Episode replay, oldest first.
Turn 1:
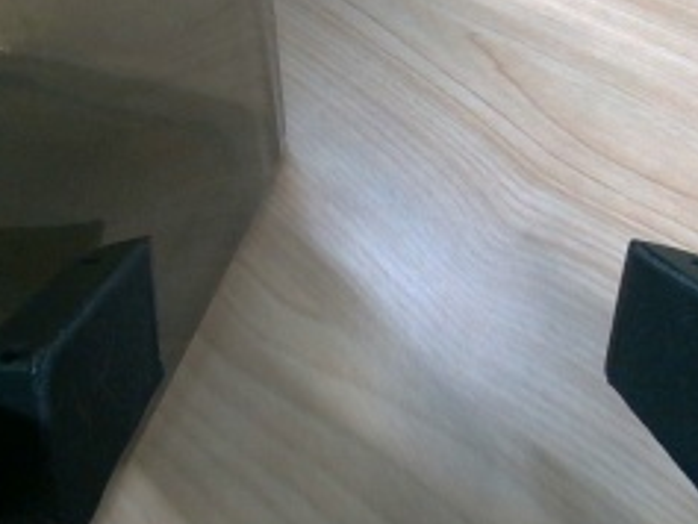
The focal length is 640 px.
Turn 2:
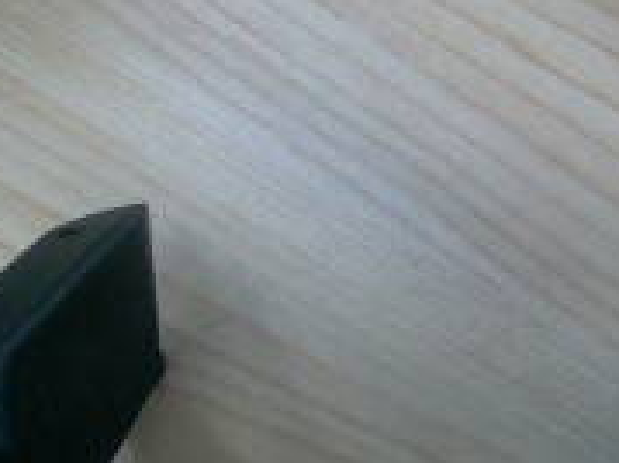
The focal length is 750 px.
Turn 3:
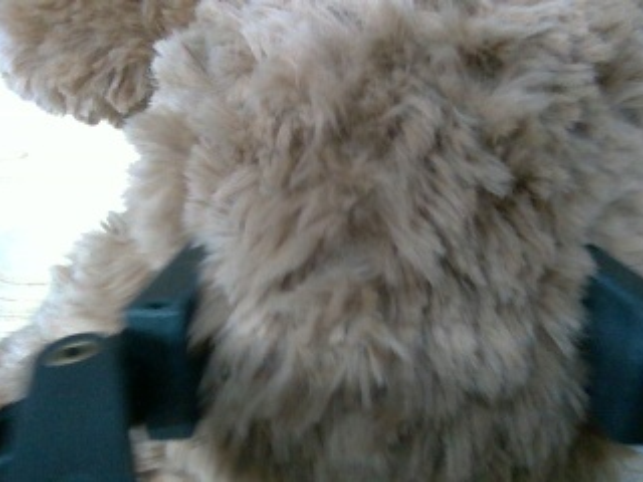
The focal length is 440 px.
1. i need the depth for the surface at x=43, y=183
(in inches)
~9.5 inches
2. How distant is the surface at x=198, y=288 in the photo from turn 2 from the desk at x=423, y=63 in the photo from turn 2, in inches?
~2.1 inches
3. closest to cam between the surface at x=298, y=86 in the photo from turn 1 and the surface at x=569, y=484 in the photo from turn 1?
The surface at x=569, y=484 in the photo from turn 1
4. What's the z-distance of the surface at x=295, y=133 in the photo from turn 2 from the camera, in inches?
~4.8 inches
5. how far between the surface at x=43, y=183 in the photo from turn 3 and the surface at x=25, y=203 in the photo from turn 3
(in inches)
~0.6 inches
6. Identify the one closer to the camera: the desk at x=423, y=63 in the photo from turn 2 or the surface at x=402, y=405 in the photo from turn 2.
The surface at x=402, y=405 in the photo from turn 2
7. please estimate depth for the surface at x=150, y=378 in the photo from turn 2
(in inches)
~4.1 inches
